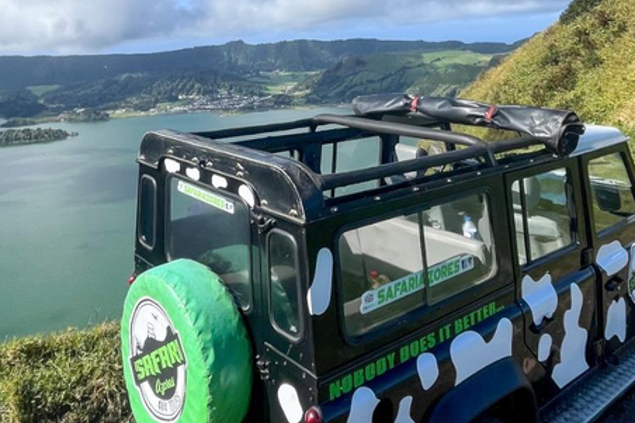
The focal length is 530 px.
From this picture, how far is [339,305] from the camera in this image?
8.56 ft

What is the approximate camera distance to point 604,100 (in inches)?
1016

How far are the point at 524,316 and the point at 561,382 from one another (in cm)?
89

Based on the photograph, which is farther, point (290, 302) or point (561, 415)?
point (561, 415)

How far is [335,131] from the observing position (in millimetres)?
4858

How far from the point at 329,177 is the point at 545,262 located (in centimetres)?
205

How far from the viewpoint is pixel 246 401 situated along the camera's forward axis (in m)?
2.86

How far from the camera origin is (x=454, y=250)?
137 inches

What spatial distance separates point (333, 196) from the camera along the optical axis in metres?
2.74

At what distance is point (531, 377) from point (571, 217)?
1252mm

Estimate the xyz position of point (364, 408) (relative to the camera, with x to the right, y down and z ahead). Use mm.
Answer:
(227, 986, 2716)

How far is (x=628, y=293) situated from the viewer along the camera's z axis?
4782 millimetres

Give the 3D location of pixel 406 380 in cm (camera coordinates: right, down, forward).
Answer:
(47, 91, 293)

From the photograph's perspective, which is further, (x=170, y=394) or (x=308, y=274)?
(x=170, y=394)

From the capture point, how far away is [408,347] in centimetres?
296

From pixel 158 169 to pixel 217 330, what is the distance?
153 cm

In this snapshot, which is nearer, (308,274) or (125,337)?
(308,274)

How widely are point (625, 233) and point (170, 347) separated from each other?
3.92m

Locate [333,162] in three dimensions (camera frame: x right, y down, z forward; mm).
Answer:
(136, -457, 4963)

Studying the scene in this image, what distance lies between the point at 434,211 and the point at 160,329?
1.83m

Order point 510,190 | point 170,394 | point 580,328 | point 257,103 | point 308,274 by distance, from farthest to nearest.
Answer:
point 257,103 > point 580,328 > point 510,190 > point 170,394 > point 308,274

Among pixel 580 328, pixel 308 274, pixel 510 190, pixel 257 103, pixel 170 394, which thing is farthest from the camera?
pixel 257 103

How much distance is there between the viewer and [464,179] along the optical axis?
323cm
